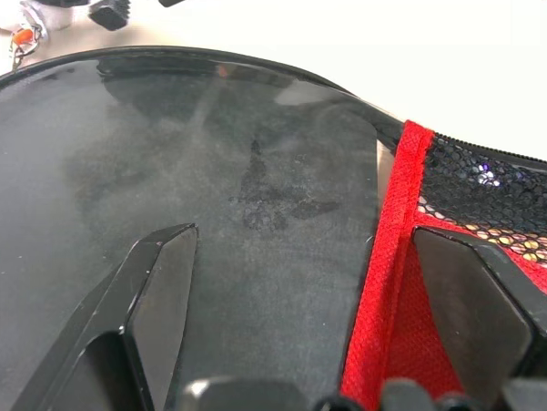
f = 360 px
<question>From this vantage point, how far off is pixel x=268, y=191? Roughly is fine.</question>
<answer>13 cm</answer>
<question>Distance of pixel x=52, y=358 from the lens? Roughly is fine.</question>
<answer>6 cm</answer>
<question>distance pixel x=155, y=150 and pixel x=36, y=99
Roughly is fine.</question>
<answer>6 cm</answer>
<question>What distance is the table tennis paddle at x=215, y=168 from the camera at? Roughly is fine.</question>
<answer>14 cm</answer>
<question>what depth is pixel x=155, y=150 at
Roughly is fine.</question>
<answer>14 cm</answer>
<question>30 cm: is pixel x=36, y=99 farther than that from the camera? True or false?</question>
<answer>false</answer>
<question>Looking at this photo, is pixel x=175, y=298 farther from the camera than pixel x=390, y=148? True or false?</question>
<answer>false</answer>
